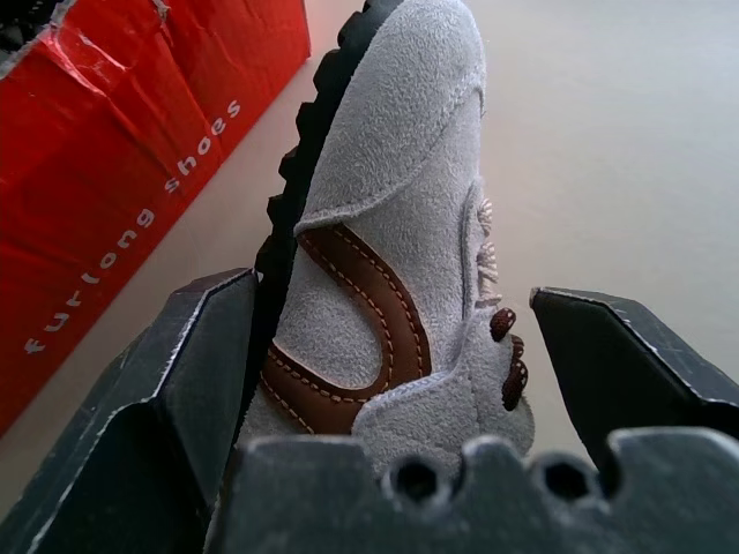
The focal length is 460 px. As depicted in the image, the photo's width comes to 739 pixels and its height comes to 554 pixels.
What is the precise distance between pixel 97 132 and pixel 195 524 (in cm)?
9.9

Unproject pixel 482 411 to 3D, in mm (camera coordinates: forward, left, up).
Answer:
(87, -23, -26)

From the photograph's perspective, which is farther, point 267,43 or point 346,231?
point 267,43

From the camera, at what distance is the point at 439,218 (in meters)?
0.10

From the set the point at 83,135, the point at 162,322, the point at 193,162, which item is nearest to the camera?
the point at 162,322

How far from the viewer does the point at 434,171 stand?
0.10 metres

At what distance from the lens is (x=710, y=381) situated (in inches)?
2.45

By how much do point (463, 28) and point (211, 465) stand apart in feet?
0.33

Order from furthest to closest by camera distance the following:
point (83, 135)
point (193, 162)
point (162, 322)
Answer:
point (193, 162), point (83, 135), point (162, 322)

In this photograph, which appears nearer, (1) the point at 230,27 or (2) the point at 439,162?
(2) the point at 439,162

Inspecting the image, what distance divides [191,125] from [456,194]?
0.320 ft

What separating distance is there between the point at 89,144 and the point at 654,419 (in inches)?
5.33

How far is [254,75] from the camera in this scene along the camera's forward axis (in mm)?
166

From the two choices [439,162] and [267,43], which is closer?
[439,162]

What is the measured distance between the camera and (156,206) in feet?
0.50

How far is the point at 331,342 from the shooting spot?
0.09 m

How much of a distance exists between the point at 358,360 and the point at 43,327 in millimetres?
105

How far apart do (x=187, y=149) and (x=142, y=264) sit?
4.5cm

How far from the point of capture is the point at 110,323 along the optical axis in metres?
0.16

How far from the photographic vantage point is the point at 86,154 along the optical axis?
0.383ft

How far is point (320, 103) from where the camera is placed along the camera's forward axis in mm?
102

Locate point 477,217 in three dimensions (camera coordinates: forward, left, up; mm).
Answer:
(100, -25, 13)

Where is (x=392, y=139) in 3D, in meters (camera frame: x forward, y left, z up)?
(0.095, -0.006, 0.029)
